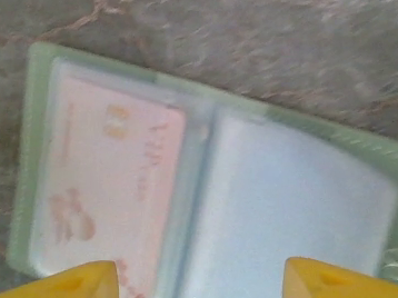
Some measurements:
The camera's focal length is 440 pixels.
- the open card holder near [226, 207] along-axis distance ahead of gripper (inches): 1.9
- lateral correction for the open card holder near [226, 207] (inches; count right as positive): +0.4
